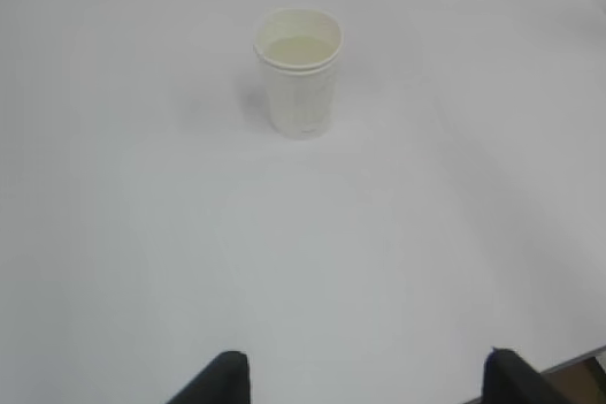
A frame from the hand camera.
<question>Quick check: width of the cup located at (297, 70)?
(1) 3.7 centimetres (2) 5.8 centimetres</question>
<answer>2</answer>
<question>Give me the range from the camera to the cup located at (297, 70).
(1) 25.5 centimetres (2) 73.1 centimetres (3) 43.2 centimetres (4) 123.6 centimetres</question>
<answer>3</answer>
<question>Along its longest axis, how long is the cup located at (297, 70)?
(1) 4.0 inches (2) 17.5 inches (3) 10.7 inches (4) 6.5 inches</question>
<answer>1</answer>
